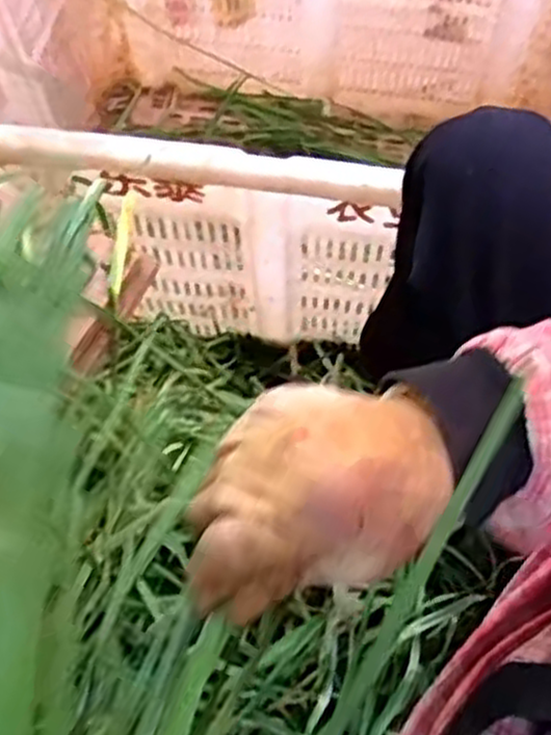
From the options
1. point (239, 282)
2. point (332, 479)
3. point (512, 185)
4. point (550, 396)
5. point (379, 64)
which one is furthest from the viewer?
point (379, 64)

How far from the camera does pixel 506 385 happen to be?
1.047ft

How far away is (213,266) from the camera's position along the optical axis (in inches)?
30.64

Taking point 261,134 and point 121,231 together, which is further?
point 261,134

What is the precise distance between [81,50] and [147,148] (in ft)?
1.76

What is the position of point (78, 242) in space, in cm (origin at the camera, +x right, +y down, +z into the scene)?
(-12.7, -8.1, 54.4)

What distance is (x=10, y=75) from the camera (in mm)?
872

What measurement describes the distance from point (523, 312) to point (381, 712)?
26.6 centimetres

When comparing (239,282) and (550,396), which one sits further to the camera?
(239,282)

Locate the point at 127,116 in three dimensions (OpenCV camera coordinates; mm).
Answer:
(-189, -323, 1070)

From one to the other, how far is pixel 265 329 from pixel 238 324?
0.03m

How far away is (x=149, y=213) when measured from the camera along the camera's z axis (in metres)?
0.72

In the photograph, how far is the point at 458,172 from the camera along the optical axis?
1.604ft

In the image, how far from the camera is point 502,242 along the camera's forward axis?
0.49 m

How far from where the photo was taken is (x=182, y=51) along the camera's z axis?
1052 millimetres

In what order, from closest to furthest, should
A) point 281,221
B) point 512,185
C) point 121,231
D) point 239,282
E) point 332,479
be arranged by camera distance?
point 332,479, point 512,185, point 121,231, point 281,221, point 239,282

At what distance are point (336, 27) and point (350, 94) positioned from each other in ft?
0.32

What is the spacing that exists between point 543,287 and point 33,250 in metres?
0.32

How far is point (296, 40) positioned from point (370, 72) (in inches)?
4.13

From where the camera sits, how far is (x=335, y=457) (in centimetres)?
29.1

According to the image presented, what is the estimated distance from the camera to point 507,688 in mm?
375

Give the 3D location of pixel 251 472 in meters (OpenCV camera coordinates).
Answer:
(-0.008, 0.037, 0.300)
